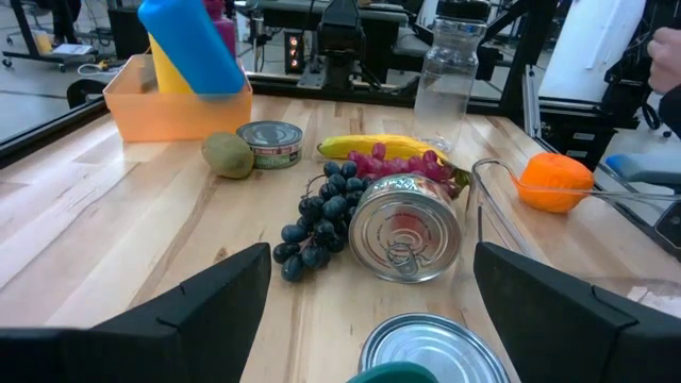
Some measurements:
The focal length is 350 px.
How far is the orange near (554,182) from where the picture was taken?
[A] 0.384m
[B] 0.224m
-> [A] 0.384m
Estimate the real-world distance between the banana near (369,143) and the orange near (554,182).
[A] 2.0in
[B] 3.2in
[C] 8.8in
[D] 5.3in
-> [C] 8.8in
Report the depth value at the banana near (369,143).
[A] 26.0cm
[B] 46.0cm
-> [B] 46.0cm
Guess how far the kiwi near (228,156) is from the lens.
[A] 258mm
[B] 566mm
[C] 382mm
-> [C] 382mm
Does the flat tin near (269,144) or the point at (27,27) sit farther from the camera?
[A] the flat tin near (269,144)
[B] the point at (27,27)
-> [B] the point at (27,27)
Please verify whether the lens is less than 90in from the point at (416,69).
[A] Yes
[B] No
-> [A] Yes
